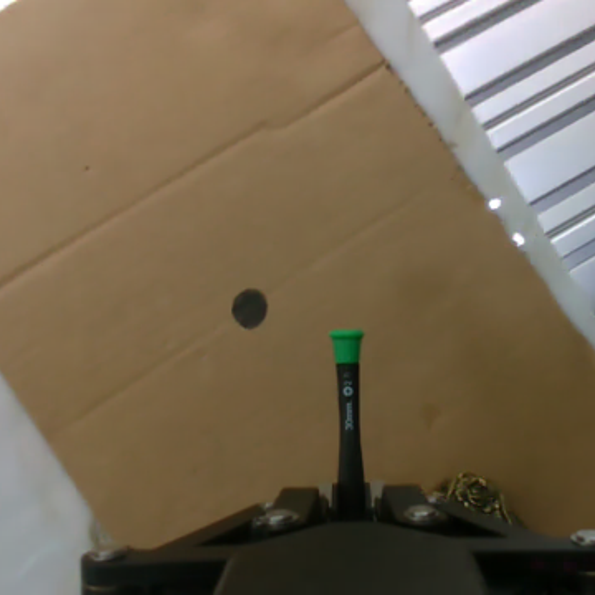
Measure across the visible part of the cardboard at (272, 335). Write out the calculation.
True span ≈ 28.8 cm
Opposite edges: (74, 478), (475, 190)
Span in the image = √((475 − 74)² + (478 − 190)²) = 494 px
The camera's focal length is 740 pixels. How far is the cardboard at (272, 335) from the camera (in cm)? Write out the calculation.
Depth = focal length × true span ÷ span in the image = 740 × 28.8 ÷ 494 = 43.1 cm
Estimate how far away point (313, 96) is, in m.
0.456
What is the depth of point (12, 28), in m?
0.443
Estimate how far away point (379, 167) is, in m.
0.456
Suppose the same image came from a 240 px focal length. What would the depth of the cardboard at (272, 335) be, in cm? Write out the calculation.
Depth = focal length × true span ÷ span in the image = 240 × 28.8 ÷ 494 = 14.0 cm
